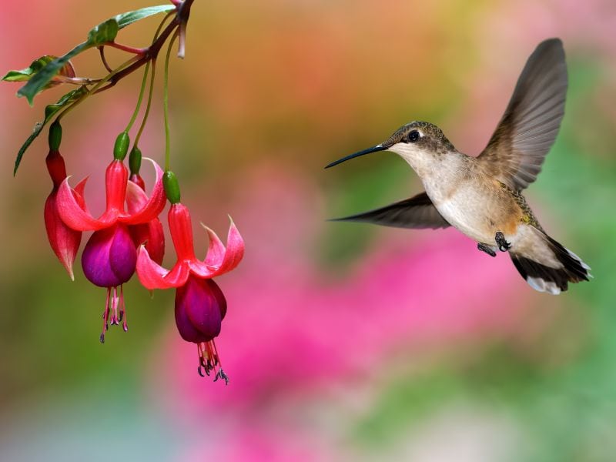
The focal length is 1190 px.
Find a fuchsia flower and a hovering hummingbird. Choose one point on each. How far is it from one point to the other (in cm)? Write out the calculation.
Fuchsia flower: pixel (112, 232), depth ≈ 36.0 cm
Hovering hummingbird: pixel (492, 177), depth ≈ 39.0 cm
Difference across the image ≈ 12.1 cm
Depth difference = 39.0 - 36.0 = 3.0 cm
Total distance = sqrt(difference across the image^2 + depth difference^2) = sqrt(12.1^2 + 3.0^2) = 12.5 cm
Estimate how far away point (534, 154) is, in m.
0.386
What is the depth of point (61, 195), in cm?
35.5
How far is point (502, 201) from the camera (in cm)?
38.3
